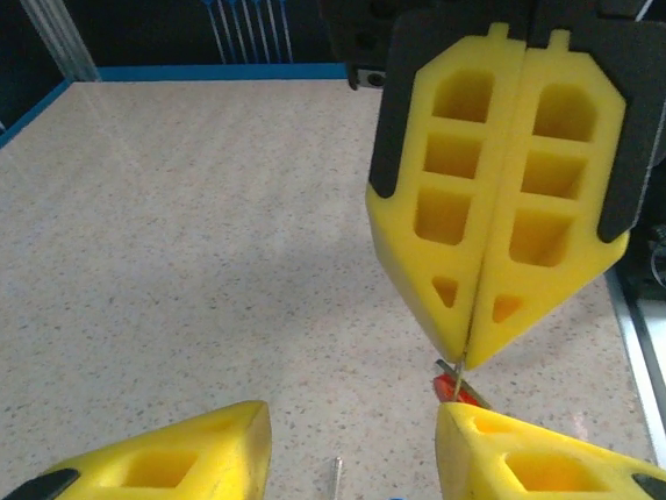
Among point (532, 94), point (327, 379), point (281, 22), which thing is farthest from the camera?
point (281, 22)

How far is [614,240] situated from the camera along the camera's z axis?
8.1 cm

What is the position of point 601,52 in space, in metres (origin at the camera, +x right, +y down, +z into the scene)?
(0.049, -0.036, 0.081)

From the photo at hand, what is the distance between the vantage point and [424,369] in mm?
325

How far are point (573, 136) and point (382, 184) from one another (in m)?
0.039

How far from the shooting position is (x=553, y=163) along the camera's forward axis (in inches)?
3.32

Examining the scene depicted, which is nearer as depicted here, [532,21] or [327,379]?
[532,21]

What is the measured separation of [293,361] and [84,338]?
0.181 metres

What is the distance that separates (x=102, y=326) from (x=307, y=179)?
242 mm

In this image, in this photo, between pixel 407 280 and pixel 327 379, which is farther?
pixel 327 379

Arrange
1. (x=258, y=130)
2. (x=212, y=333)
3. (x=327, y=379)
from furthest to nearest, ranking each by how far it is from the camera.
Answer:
(x=258, y=130)
(x=212, y=333)
(x=327, y=379)

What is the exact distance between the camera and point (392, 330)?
350mm

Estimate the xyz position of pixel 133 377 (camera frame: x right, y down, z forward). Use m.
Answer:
(-0.153, 0.098, 0.348)

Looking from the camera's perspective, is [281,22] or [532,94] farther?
[281,22]

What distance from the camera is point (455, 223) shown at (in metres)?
0.094

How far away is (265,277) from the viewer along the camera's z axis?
402mm

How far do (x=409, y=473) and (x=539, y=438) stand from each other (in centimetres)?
23.4

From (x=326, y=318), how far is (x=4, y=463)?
0.246 meters

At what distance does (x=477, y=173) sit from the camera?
0.282ft

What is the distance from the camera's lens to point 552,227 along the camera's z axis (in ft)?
0.283

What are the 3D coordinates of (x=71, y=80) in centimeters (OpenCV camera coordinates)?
(-42.3, -27.3, 74.4)

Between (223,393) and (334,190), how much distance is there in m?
0.233

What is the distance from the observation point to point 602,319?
0.335 metres
